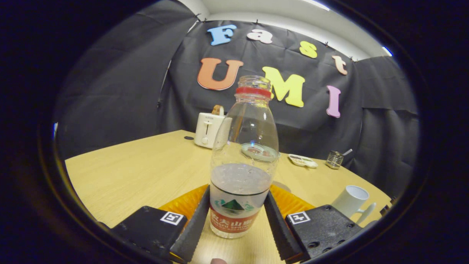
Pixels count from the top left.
more distant of the bottle at (242, 163) / the table at (141, 175): the table
proximity winner pixel (246, 218) vs pixel (294, 126): pixel (246, 218)
pixel (160, 114) depth estimate: 83.4 centimetres
point-to-point distance pixel (160, 114)–the table at (141, 175): 77.4 centimetres
